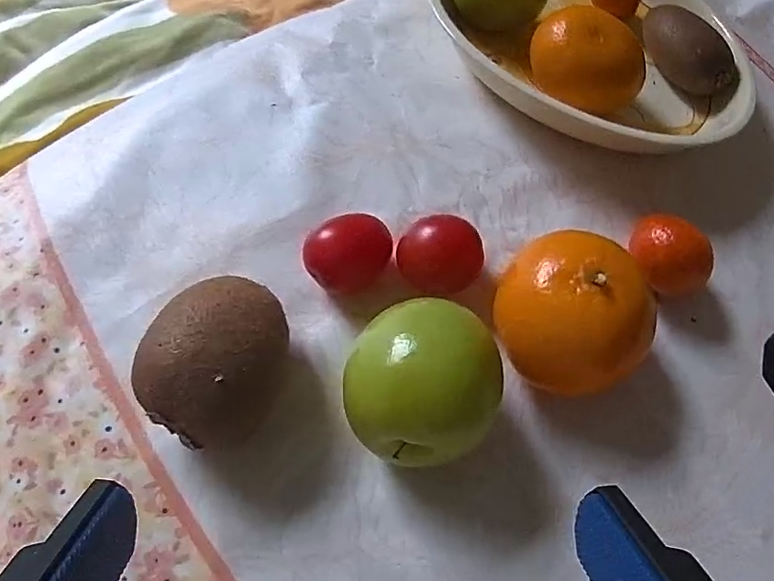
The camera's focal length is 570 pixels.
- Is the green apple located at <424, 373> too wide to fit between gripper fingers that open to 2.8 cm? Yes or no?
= Yes.
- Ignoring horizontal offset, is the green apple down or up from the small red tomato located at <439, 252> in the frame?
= down
